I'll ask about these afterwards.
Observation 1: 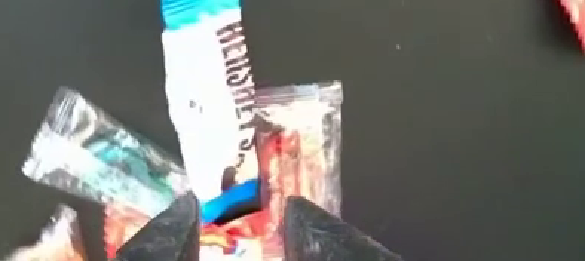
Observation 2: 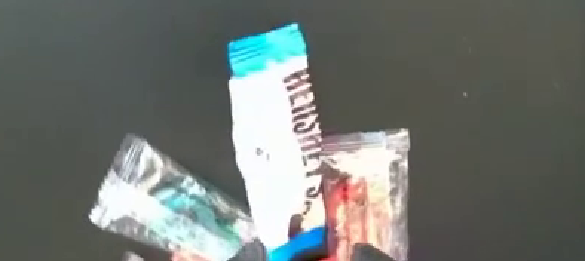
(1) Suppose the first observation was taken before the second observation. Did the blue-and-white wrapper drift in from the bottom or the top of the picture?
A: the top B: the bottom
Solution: A
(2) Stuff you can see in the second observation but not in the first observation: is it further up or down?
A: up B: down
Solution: A
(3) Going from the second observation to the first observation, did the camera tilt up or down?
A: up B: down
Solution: B
